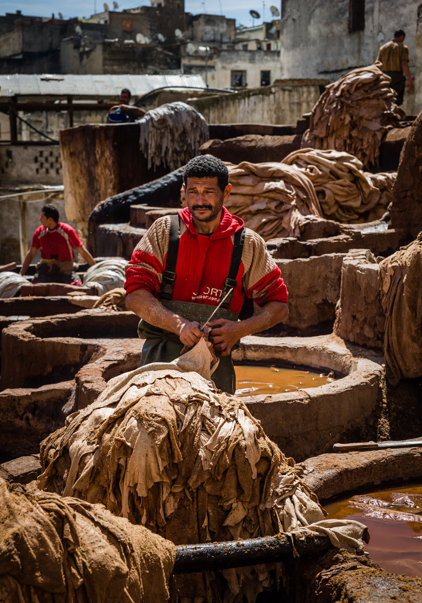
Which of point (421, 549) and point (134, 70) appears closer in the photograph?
point (421, 549)

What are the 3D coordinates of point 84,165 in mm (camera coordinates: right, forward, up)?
(-2658, 14953, 2875)

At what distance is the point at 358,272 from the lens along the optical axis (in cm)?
533

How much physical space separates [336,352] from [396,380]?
65 centimetres

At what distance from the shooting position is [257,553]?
212cm

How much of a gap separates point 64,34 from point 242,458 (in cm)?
3823

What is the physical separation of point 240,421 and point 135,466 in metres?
0.39

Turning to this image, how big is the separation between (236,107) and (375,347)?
1701 centimetres

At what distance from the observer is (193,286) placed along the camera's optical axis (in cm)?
301

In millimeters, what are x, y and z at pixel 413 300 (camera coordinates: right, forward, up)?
(1272, 4469, 8)

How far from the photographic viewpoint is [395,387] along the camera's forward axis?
4.65m

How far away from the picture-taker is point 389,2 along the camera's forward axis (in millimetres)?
19578

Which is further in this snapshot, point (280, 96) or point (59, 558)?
point (280, 96)

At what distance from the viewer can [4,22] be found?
130 feet

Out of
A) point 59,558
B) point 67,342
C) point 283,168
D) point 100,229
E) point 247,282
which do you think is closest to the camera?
point 59,558

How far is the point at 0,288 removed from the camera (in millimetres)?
8969

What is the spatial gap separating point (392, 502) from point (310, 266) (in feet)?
11.6

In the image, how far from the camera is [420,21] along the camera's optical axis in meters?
15.0

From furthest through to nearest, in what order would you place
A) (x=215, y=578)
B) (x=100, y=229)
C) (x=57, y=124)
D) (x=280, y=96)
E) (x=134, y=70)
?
(x=134, y=70), (x=57, y=124), (x=280, y=96), (x=100, y=229), (x=215, y=578)

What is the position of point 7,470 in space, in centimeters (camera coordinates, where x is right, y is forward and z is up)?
(-108, 379, -90)

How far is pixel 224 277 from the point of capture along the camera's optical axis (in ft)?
9.89

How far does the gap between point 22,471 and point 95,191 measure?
38.8 feet

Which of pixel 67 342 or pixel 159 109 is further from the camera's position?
pixel 159 109
